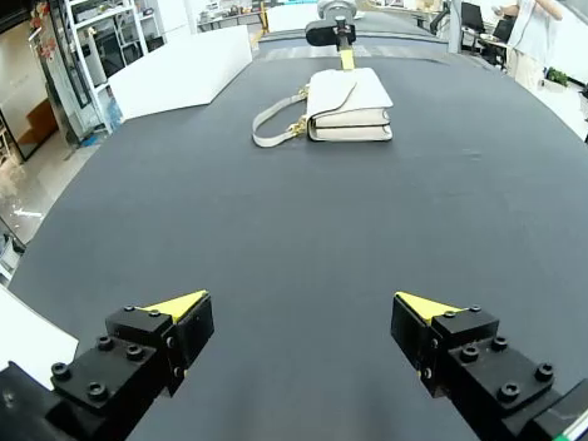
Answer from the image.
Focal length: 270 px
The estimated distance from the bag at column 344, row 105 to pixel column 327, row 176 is 5.0 in.
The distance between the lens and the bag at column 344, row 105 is 15.3 in.
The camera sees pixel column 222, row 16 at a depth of 153.7 in.
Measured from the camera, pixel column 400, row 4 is 127.9 in away.
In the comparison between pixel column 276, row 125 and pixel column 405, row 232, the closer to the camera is pixel column 405, row 232.
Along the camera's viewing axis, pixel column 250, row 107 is 21.5 in out.
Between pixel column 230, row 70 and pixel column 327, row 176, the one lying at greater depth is pixel column 230, row 70.
